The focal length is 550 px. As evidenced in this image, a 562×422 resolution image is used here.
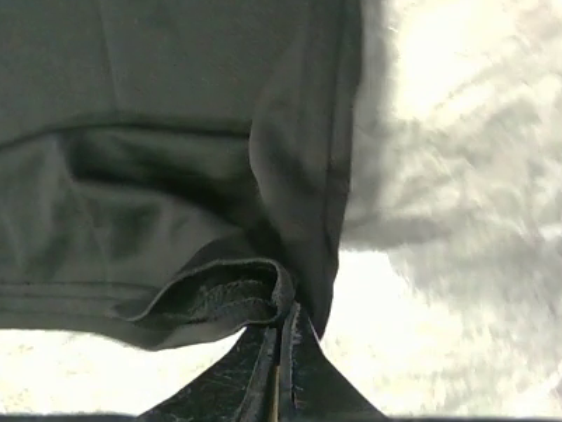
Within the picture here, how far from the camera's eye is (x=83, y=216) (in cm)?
23.2

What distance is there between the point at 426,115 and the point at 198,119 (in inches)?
3.27

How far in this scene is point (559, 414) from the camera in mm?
179

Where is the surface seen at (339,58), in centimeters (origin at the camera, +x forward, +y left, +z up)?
(18.3, -1.9, 5.0)

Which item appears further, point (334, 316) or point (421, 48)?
point (334, 316)

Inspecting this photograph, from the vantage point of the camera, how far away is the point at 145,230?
22.1 cm

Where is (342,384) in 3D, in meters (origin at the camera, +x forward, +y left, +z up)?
(0.089, -0.010, -0.029)

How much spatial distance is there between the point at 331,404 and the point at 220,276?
0.116m

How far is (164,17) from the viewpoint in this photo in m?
0.204

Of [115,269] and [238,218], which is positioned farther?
[115,269]

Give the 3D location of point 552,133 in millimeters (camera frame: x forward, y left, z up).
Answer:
(165, -82, 23)

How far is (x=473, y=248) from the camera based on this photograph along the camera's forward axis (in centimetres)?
18.0

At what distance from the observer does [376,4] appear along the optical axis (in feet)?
0.582

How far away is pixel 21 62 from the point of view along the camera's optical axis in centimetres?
23.4

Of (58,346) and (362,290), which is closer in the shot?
(362,290)

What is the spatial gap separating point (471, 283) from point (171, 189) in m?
0.116

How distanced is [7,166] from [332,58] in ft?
0.498

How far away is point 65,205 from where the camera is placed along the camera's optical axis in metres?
0.234

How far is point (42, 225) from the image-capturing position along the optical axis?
0.796ft

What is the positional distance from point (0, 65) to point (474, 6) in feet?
0.620

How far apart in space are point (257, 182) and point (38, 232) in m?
0.109

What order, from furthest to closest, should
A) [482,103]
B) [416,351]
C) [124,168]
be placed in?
[124,168]
[416,351]
[482,103]

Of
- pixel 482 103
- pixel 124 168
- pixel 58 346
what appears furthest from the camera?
pixel 58 346
